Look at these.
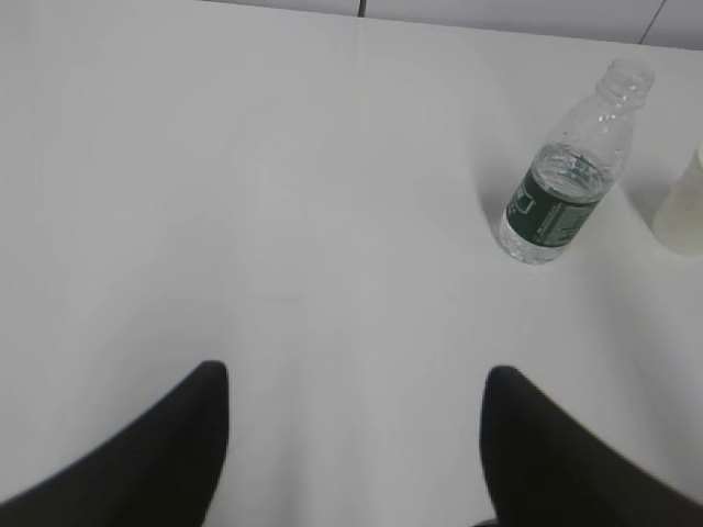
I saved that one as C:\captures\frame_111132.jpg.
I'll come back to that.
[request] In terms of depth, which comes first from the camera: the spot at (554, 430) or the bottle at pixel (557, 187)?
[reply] The spot at (554, 430)
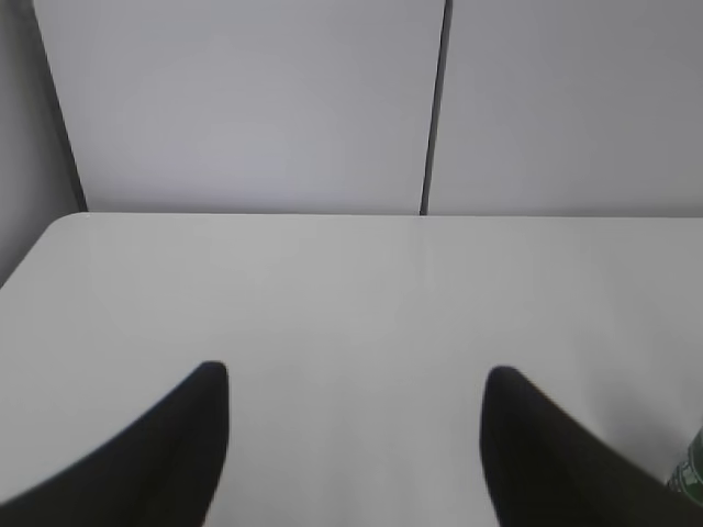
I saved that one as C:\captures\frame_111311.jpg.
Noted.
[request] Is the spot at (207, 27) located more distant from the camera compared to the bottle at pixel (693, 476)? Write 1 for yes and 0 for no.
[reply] 1
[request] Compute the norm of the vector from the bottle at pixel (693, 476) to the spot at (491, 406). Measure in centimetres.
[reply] 23.7 cm
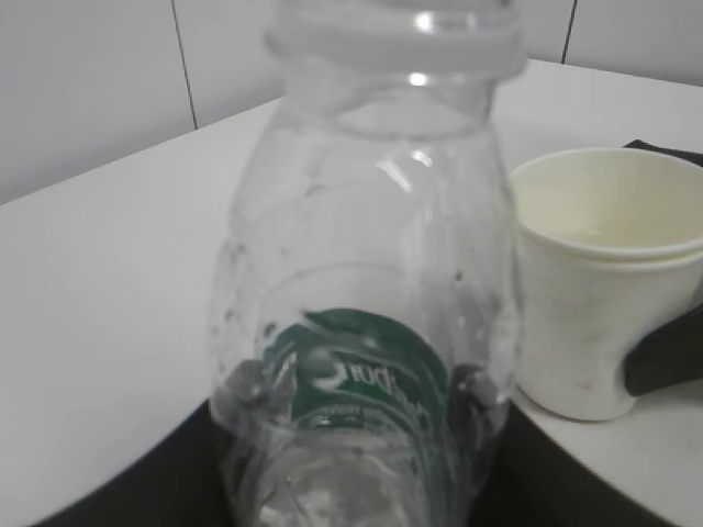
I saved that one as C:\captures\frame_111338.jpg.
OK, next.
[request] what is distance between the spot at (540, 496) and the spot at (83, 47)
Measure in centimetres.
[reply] 42.0 cm
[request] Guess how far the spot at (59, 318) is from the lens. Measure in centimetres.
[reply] 26.0 cm
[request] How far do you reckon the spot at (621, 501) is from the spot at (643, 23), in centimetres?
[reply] 63.5 cm
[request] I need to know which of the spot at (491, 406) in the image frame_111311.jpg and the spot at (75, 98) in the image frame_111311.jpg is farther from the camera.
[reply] The spot at (75, 98) in the image frame_111311.jpg
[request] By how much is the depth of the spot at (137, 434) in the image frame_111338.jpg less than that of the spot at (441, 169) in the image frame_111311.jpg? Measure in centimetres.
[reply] 39.2 cm
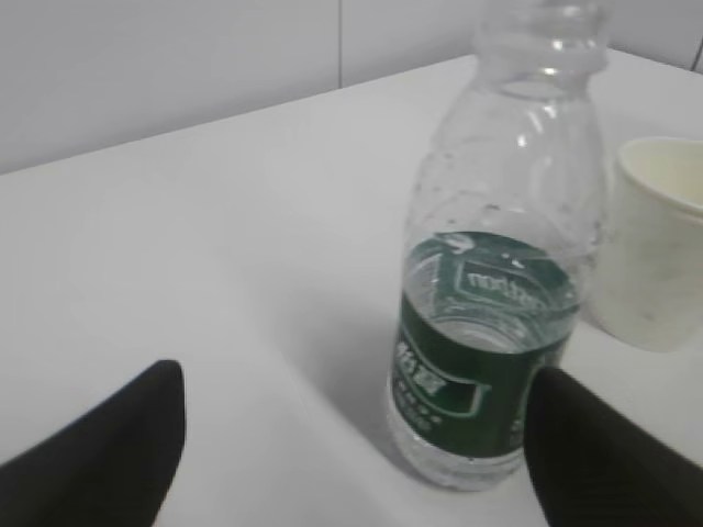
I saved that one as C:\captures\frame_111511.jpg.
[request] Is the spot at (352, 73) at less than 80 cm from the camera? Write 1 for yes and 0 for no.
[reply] 1
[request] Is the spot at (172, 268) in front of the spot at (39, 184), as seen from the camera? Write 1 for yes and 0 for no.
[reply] 1
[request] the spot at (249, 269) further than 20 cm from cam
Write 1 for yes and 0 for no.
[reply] 1
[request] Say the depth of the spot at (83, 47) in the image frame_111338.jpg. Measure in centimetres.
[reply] 38.8 cm
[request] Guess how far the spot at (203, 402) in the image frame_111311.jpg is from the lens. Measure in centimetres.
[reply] 9.9 cm
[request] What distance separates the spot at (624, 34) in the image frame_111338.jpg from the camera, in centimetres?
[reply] 59.3 cm
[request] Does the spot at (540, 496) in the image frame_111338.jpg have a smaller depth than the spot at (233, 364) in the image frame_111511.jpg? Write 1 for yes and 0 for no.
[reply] 1
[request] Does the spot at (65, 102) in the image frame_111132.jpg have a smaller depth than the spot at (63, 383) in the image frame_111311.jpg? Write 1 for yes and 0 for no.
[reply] 0
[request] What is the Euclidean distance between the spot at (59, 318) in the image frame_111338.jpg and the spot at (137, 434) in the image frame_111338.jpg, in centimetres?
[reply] 9.1 cm
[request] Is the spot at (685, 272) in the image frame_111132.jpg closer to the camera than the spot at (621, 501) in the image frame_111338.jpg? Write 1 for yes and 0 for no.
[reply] 0
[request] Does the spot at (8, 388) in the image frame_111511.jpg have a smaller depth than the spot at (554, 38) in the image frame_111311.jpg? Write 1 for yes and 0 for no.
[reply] 1
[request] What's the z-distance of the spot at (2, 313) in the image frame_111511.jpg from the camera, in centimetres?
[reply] 26.2 cm
